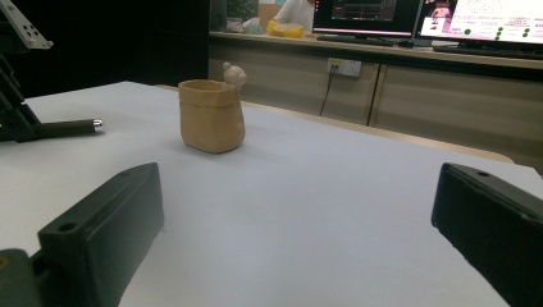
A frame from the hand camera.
> What would you say the width of the cup is in centimeters? Digits only.
7.6
